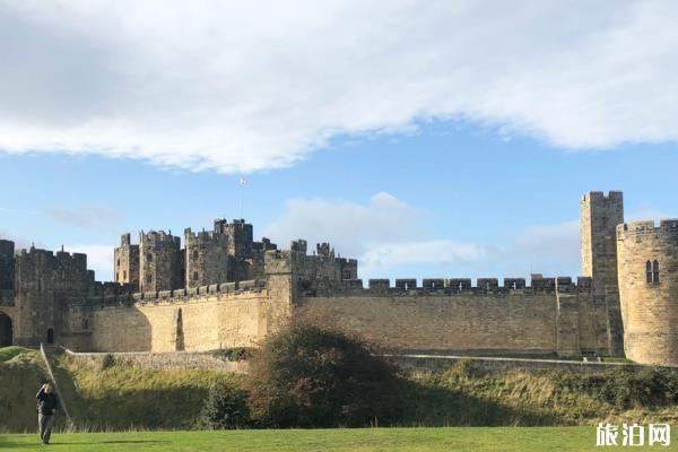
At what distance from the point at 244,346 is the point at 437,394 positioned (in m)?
13.3

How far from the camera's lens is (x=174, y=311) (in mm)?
58906

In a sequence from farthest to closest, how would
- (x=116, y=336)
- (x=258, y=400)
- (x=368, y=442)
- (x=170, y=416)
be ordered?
1. (x=116, y=336)
2. (x=170, y=416)
3. (x=258, y=400)
4. (x=368, y=442)

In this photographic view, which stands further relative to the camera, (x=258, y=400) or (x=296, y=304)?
(x=296, y=304)

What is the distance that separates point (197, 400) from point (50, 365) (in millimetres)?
12624

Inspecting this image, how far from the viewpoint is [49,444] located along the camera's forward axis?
2550 centimetres

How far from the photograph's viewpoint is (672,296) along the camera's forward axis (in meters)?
42.6

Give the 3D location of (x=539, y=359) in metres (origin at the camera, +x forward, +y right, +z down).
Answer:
(43.31, 8.74, 5.83)

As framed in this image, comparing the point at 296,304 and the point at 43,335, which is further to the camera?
the point at 43,335

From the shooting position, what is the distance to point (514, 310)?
48312 millimetres

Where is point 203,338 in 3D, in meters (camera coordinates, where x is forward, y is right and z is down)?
(56.03, -7.61, 6.34)

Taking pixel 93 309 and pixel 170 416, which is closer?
pixel 170 416

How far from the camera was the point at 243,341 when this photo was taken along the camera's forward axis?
52.4 m

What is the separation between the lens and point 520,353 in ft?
157

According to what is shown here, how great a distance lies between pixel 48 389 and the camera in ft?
89.2

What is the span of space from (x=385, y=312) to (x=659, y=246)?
13.7 meters

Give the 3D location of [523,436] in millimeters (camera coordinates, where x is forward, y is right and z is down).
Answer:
(26484, 4922, 5614)

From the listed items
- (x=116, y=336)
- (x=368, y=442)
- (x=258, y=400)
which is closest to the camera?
(x=368, y=442)

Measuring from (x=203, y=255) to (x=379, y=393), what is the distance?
26990 mm

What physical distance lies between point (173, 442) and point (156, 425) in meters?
18.7

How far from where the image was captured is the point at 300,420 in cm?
3688

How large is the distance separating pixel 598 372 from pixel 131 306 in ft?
107

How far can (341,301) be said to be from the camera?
49.8 meters
